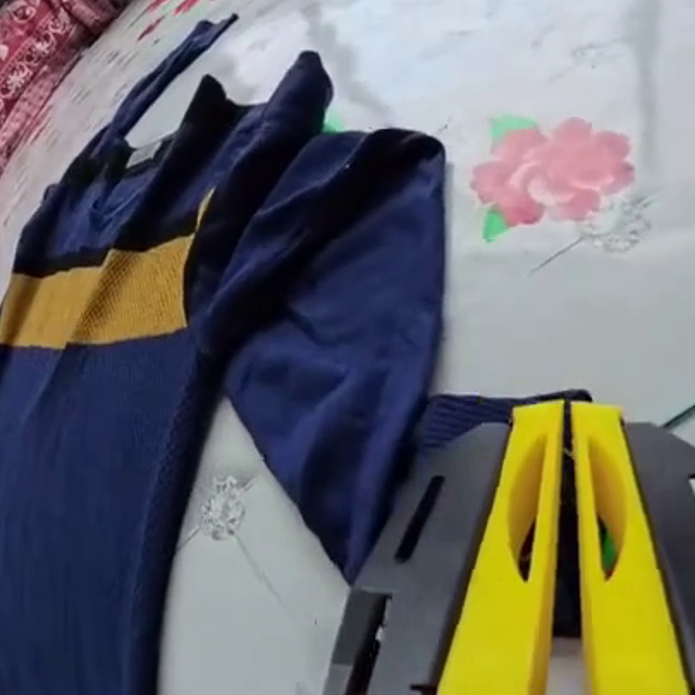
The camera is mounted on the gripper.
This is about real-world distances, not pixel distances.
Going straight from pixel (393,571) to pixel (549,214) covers 6.9 inches.
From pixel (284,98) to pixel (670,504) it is 11.3 inches.
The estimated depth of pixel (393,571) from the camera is 3.0 inches.
